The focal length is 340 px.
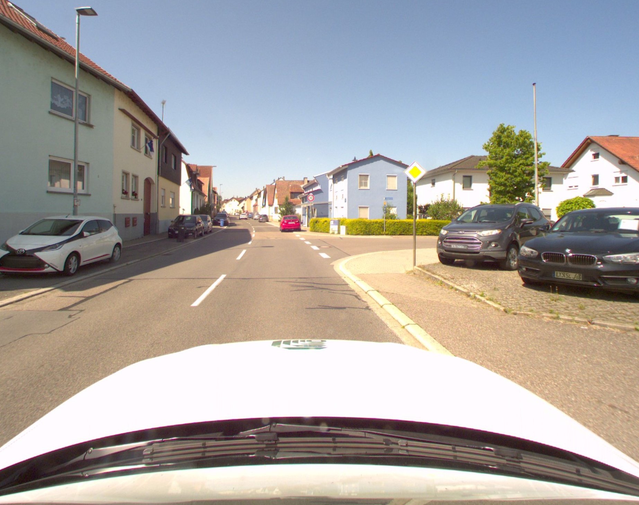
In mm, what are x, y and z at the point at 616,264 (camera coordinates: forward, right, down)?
(5322, 4290, 139)

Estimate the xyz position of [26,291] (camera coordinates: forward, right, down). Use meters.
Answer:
(6.37, -5.85, 0.76)

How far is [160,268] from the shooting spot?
31.4ft

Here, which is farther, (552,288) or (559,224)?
(559,224)

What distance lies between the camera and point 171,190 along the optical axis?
27213 millimetres

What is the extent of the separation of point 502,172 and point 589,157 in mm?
32101

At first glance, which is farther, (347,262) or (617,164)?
(617,164)

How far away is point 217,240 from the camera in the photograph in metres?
19.8

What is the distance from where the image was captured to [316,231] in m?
28.0

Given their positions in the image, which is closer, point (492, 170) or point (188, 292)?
point (188, 292)

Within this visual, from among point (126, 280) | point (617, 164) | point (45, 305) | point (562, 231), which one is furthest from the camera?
point (617, 164)

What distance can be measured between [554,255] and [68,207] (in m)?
15.3

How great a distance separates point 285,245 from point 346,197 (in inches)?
555

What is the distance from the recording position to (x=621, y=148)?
1407 inches

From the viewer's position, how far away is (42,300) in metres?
5.91

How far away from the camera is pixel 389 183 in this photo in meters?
29.7

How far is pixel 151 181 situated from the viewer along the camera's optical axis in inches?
836

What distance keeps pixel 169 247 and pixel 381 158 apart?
20428 mm

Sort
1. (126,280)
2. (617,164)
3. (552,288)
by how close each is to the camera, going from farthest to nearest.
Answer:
(617,164) → (126,280) → (552,288)

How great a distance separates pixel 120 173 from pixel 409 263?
14.1 metres

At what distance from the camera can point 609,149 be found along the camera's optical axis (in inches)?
1398

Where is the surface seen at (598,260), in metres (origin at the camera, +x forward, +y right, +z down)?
(5.41, 4.12, 0.08)

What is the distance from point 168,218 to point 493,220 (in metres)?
23.9
